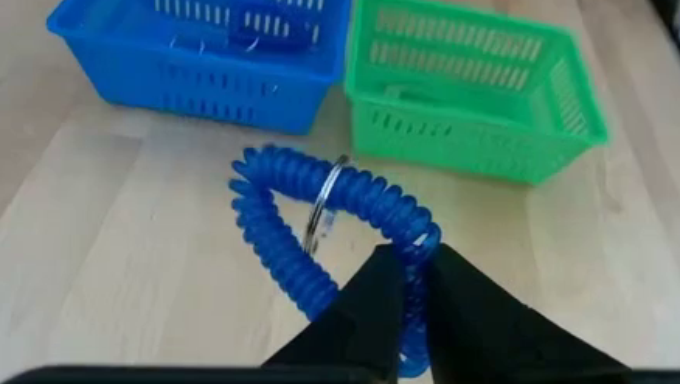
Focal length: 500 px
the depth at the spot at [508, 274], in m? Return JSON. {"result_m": 0.276}
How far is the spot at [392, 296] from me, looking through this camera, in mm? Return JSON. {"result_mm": 79}
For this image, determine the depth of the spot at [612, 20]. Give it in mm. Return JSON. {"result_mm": 475}
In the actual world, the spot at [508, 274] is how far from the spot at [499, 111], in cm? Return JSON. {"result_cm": 13.4}
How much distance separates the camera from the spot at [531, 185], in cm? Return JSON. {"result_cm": 32.0}
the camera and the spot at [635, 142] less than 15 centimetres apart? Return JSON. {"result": false}
